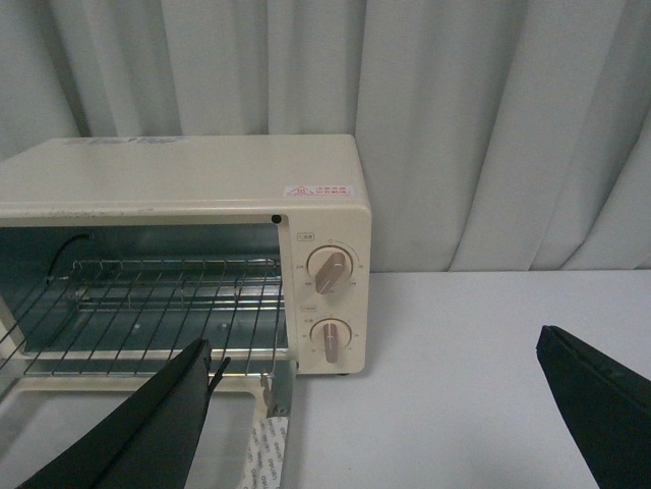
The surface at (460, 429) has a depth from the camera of 379 millimeters.
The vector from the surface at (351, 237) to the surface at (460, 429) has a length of 218 millimeters.
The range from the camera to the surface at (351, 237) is 314 millimeters.
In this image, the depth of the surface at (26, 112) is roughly 452 millimeters.
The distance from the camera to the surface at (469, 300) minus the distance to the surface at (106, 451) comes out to 480 millimeters.
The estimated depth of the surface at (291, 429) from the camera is 379 millimeters.
